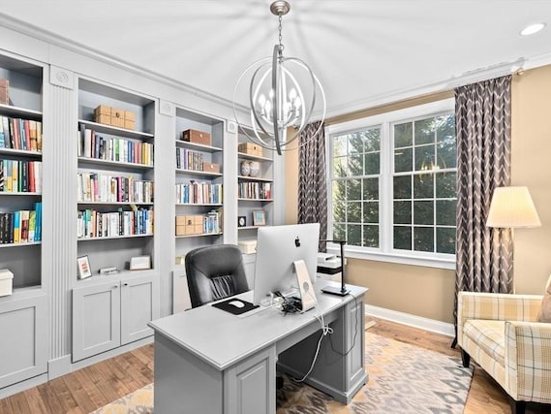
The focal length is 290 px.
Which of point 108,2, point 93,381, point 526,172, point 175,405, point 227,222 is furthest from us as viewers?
point 227,222

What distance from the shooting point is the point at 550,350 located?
174 centimetres

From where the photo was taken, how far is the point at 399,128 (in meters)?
3.61

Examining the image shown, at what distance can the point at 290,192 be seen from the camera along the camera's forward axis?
4554 millimetres

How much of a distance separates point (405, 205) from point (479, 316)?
1473 millimetres

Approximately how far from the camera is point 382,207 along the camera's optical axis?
3700 mm

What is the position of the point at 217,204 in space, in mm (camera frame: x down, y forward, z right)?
(-38, 3675, -750)

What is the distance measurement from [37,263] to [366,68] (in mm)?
3521

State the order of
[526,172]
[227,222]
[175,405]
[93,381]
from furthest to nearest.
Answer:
[227,222], [526,172], [93,381], [175,405]

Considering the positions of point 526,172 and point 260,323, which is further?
point 526,172

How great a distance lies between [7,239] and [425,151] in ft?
13.5

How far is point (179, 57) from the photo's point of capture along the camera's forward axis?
263 centimetres

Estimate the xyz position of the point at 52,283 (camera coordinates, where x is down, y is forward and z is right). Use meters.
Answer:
(0.62, 2.30, -1.82)

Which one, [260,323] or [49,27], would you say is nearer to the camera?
[260,323]

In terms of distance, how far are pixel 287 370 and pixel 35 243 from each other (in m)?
2.27

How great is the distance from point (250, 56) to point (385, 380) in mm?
2964

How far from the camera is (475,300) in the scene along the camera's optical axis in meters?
2.44

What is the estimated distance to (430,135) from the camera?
3.41m

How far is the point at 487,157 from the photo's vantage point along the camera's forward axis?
2.85m

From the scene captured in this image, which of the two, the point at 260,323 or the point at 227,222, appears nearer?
the point at 260,323

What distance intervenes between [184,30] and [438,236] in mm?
3290

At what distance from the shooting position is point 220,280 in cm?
215

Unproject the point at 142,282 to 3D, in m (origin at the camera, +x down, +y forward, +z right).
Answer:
(0.75, 2.83, -1.32)
